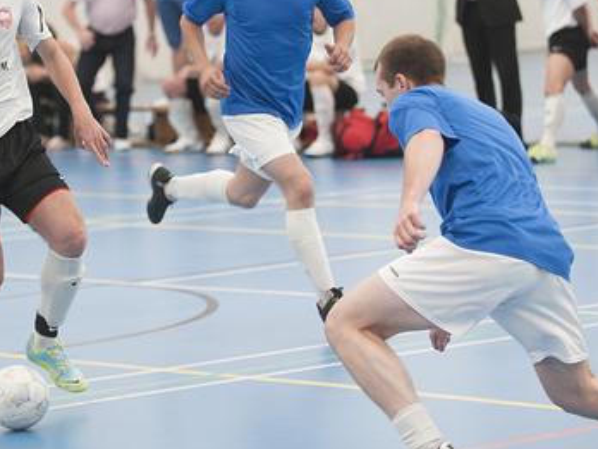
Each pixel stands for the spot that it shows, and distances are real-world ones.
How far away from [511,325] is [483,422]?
4.00 ft

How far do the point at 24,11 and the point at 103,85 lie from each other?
642 inches

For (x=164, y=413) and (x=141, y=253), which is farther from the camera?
(x=141, y=253)

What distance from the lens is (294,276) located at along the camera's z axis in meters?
11.5

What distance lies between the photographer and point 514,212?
6128mm

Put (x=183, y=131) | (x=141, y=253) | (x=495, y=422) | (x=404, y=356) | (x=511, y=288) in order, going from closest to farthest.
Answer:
(x=511, y=288)
(x=495, y=422)
(x=404, y=356)
(x=141, y=253)
(x=183, y=131)

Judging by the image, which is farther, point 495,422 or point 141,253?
point 141,253

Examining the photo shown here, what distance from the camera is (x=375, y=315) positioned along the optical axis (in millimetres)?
6156

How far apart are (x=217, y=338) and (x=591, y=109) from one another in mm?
9597

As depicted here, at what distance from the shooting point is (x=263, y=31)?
1025 centimetres

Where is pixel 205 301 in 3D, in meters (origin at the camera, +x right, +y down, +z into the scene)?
(-0.51, 0.42, 10.56)

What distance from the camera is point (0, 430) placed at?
756 centimetres

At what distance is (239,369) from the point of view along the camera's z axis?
8587mm

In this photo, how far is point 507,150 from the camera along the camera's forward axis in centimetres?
623

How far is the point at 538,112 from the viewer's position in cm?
2219

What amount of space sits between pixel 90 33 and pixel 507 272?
47.3ft

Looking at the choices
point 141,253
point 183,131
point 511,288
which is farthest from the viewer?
point 183,131

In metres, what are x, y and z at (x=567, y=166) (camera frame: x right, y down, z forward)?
(2.34, -0.51, 17.01)

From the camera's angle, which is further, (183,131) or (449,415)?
(183,131)

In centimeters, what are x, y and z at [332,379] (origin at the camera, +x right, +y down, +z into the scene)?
(14, 66, 832)

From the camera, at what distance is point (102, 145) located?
800 centimetres

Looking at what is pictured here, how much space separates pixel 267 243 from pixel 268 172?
3052mm

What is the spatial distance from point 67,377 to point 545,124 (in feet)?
32.8
